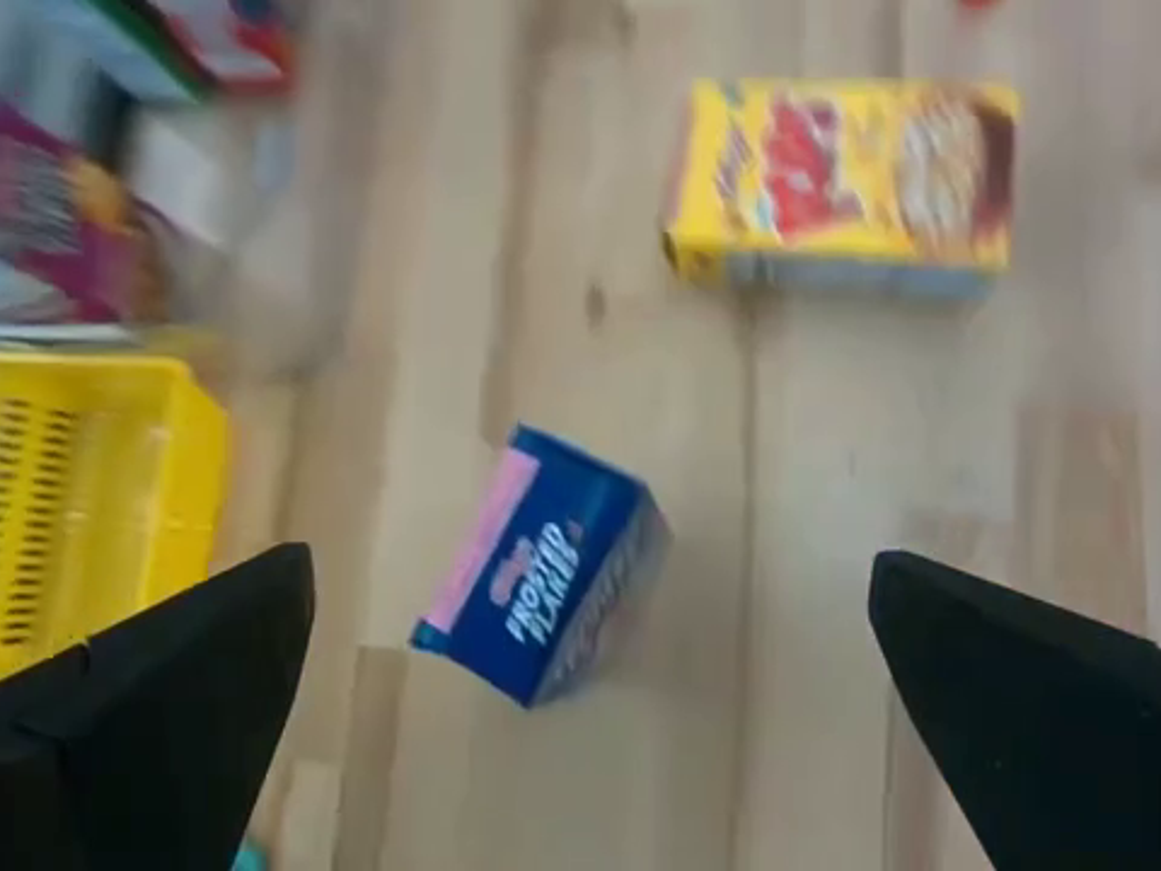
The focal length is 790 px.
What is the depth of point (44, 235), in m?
0.308
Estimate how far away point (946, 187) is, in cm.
28.4
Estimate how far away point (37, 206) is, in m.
0.308
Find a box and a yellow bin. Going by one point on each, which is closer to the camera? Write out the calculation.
Box: at (842, 182), depth: about 29.5 cm
Yellow bin: at (90, 448), depth: about 39.9 cm
Compare the depths: 29.5 < 39.9
Answer: box
